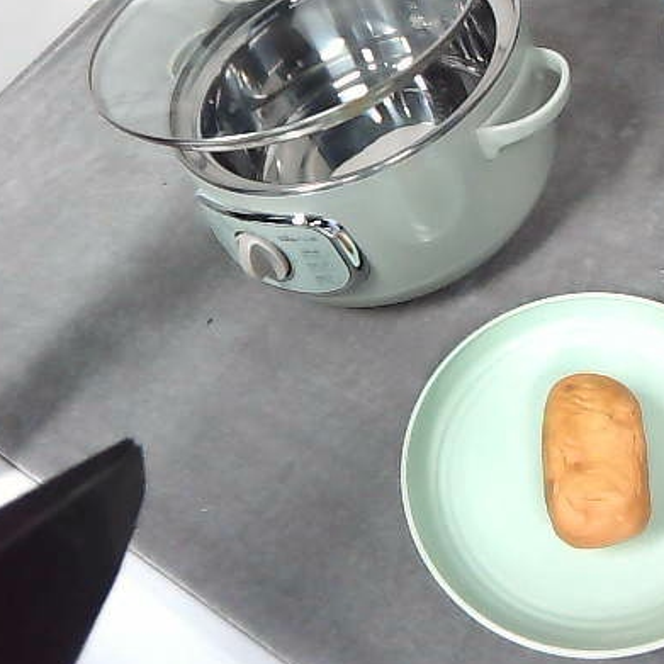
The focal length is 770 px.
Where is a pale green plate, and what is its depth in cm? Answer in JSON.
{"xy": [627, 598], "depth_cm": 37.4}
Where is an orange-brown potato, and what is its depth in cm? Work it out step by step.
Location: (593, 433)
Edge pixels: (588, 375), (601, 546)
Size in the image = √((601 - 588)² + (546 - 375)²) = 171 px
True size ≈ 8.6 cm
Distance from the camera = focal length × true size / size in the image = 770 × 8.6 / 171 = 38.7 cm
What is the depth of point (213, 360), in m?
0.55
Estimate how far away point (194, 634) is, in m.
0.44
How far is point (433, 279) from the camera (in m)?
0.49
